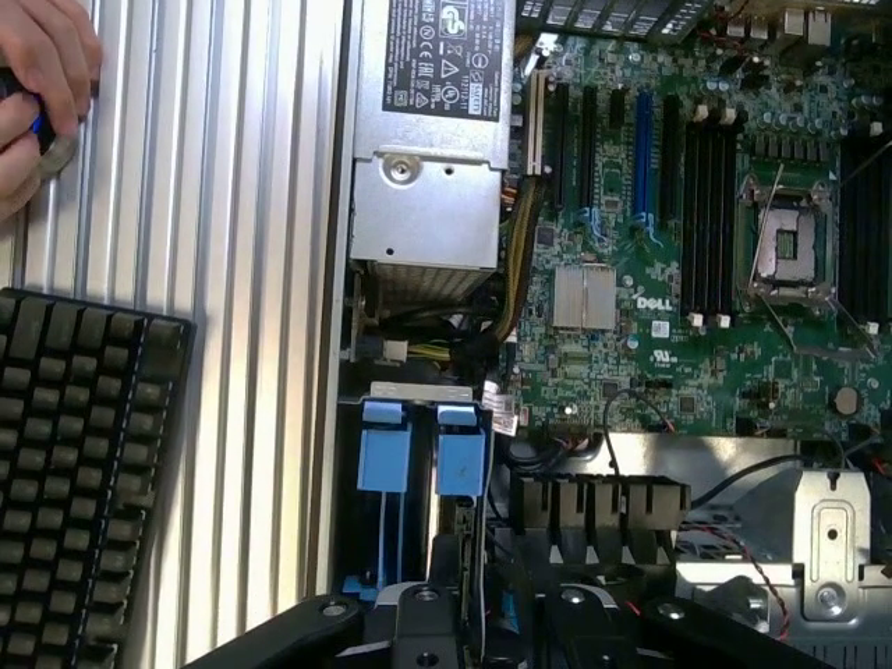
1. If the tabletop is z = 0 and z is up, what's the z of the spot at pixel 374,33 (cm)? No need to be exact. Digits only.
16
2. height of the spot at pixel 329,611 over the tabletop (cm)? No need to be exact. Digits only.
29
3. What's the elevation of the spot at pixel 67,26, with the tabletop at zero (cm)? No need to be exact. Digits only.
3
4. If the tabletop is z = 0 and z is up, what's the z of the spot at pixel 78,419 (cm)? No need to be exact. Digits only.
4
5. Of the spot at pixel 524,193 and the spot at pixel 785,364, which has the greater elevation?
spot at pixel 524,193
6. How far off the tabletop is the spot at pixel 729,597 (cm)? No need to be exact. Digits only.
12
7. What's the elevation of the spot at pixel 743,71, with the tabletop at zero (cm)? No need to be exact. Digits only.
0
